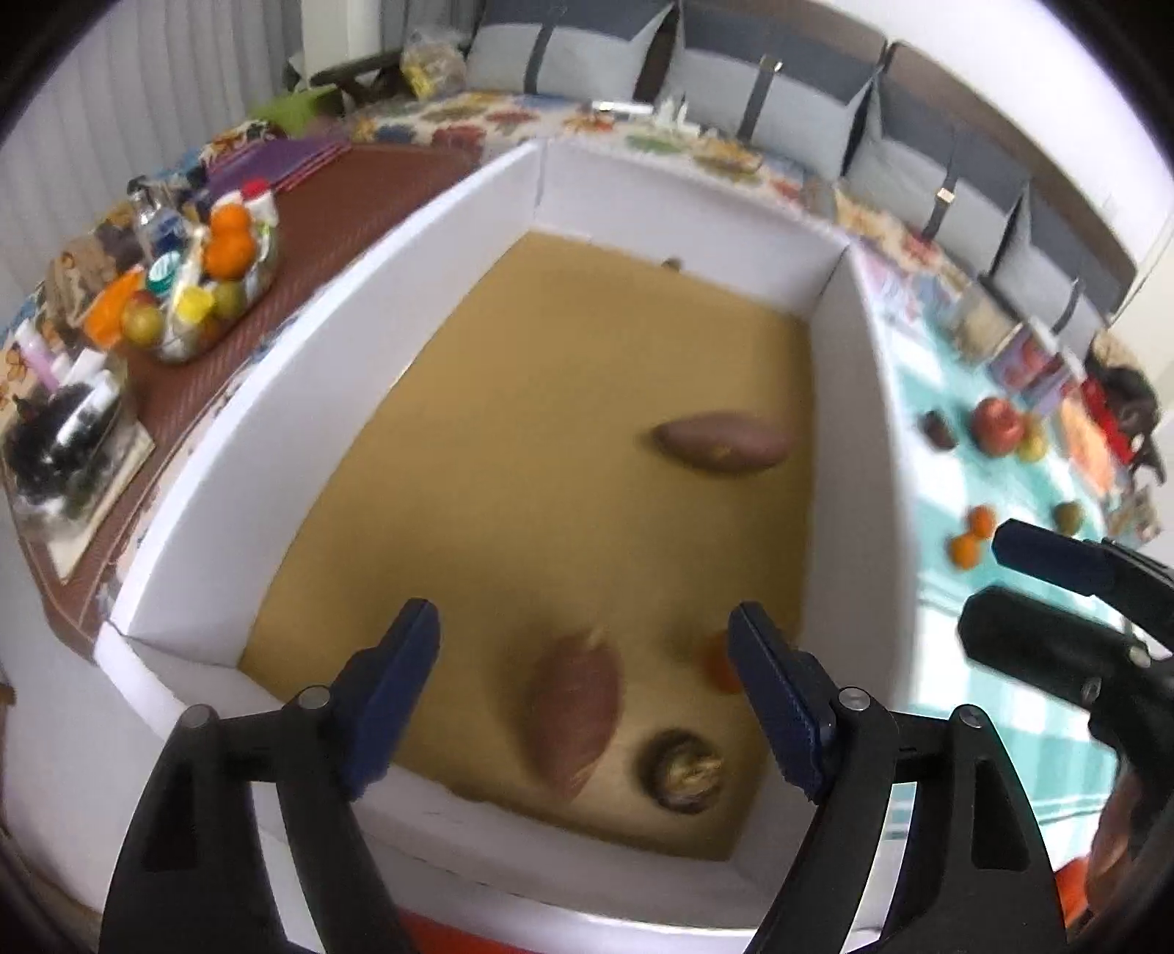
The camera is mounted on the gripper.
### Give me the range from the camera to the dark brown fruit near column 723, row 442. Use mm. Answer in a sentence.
In this image, the depth of the dark brown fruit near column 723, row 442 is roughly 259mm.

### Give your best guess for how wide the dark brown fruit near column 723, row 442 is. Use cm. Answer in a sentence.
The true width of the dark brown fruit near column 723, row 442 is 3.8cm.

